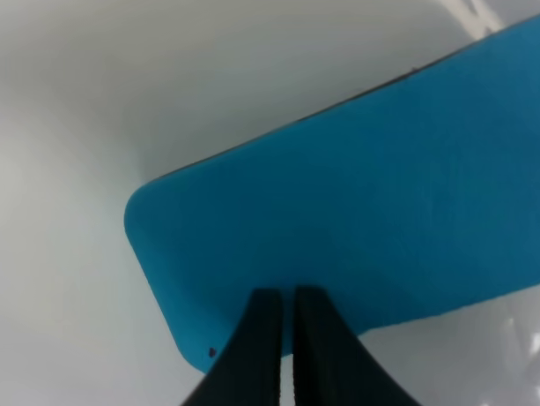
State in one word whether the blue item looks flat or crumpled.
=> Flat
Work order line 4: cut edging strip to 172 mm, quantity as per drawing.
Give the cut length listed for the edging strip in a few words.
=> 172 mm
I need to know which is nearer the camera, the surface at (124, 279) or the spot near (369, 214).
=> The spot near (369, 214).
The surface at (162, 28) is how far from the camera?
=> About 15.2 cm.
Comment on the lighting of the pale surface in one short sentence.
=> The pale surface is dimly and unevenly lit, with a few bright reflections.
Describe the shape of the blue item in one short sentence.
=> It is a long rectangle with rounded corners.
